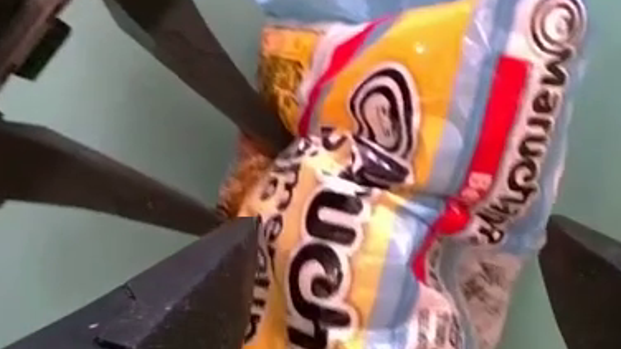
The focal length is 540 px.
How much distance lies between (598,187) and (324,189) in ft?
0.24

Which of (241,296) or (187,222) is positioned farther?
(187,222)

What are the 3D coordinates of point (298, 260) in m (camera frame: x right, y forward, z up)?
(-0.002, 0.103, -0.016)

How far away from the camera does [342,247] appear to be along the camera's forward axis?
0.326ft

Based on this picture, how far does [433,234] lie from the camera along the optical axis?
0.10m

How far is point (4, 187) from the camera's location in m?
0.15

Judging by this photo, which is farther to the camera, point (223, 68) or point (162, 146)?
point (162, 146)

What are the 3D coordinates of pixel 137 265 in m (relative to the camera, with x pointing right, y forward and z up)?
(-0.061, 0.200, -0.032)

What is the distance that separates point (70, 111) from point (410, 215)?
193 mm

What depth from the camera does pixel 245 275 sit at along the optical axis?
0.328ft

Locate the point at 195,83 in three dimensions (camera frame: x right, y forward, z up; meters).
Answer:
(-0.035, 0.170, 0.028)

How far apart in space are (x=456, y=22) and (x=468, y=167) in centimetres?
2.6

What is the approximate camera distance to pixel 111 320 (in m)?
0.07

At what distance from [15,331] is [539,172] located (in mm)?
211

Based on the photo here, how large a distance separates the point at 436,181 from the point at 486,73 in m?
0.02

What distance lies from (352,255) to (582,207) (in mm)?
69

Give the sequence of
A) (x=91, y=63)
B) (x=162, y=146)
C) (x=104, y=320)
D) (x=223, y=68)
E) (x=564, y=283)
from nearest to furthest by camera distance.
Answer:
(x=104, y=320) → (x=564, y=283) → (x=223, y=68) → (x=162, y=146) → (x=91, y=63)

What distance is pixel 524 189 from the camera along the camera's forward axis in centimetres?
9.6

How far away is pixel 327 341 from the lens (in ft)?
0.32

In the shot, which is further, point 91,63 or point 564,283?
point 91,63

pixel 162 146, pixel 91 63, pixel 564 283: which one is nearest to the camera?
pixel 564 283

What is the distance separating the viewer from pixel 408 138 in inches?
3.94

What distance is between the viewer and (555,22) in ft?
0.29
